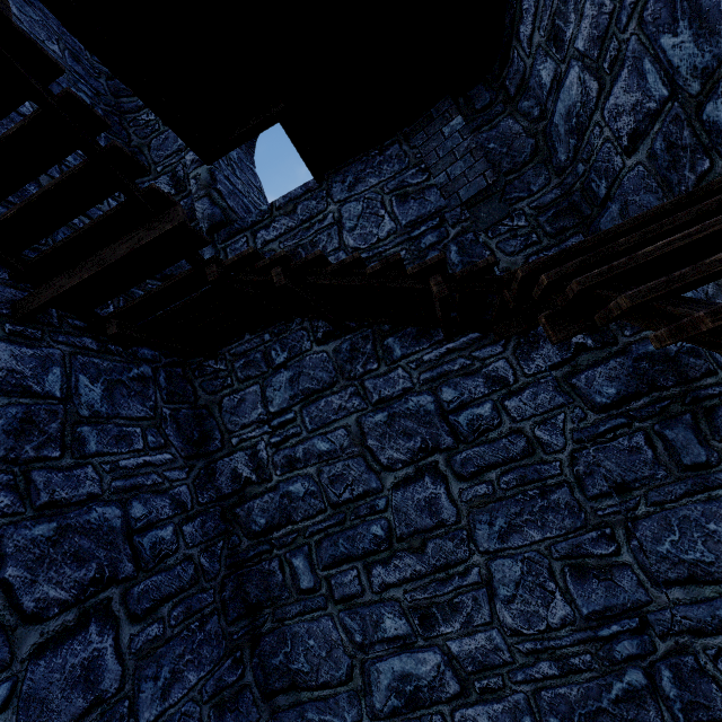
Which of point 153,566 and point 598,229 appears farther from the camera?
point 598,229

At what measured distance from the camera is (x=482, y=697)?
3961mm

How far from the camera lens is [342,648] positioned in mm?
4430

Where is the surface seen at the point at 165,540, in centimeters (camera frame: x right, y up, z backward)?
(-225, -207, -416)

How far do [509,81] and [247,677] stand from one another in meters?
8.20

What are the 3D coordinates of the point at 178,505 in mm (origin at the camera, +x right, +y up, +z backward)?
(-2287, -1820, -4531)

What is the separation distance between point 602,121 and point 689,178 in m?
1.12

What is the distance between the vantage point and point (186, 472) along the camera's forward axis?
4.88 metres

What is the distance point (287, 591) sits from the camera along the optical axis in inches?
186

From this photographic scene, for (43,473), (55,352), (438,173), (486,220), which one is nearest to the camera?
(43,473)

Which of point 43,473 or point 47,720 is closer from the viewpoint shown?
point 47,720

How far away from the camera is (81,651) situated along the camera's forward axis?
3.02 metres

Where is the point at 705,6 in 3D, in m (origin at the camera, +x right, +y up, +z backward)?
(2.14, 2.20, -2.24)

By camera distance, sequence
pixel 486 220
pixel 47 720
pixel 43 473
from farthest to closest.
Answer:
pixel 486 220 > pixel 43 473 > pixel 47 720

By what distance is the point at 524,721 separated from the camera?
3.83m

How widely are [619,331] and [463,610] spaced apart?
3675 mm

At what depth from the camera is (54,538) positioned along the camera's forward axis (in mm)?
3170

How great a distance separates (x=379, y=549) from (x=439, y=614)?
950mm

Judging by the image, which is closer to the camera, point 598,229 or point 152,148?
point 598,229

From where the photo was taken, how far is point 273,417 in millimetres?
5152

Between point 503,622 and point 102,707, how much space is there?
3870 mm

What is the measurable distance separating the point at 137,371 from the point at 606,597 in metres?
6.12

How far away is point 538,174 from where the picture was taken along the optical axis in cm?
461
